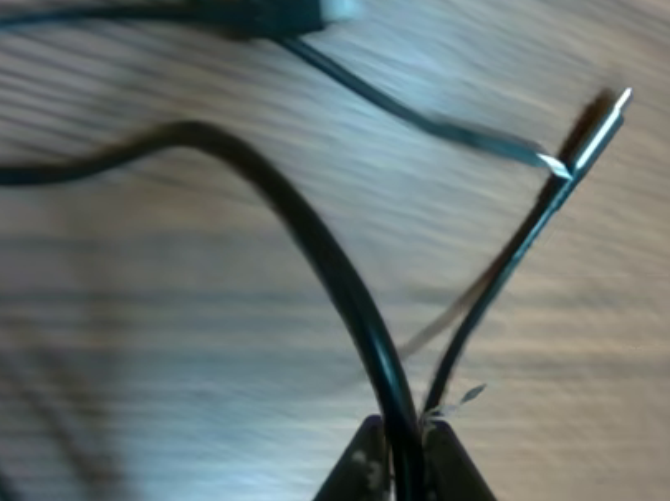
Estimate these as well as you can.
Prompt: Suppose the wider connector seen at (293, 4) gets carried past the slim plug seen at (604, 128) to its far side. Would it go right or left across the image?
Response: right

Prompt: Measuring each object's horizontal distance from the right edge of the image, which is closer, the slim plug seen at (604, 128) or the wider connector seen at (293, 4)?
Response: the slim plug

